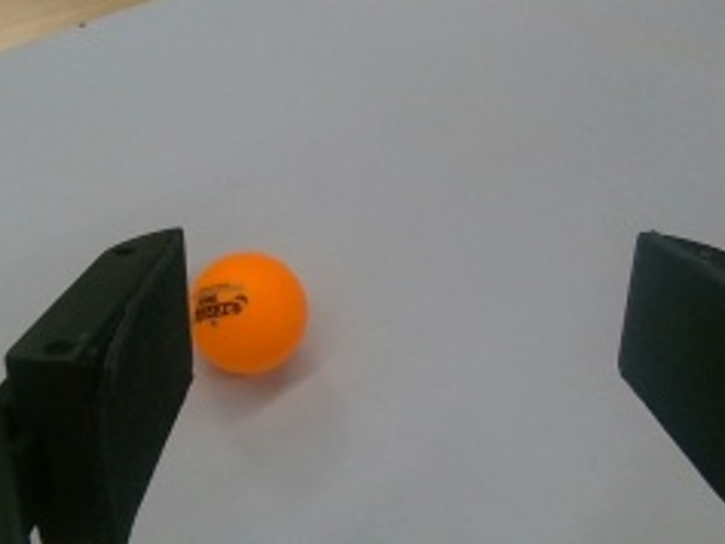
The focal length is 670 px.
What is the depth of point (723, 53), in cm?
40.3
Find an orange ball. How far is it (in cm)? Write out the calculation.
Pixel: (246, 291)
Edge pixels: (249, 255), (249, 374)
Apparent size = 374 - 255 = 119 px
Actual size: about 3.8 cm
Distance from the camera = focal length * actual size / apparent size = 670 * 3.8 / 119 = 21.4 cm
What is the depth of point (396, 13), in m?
0.38
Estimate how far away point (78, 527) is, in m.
0.07
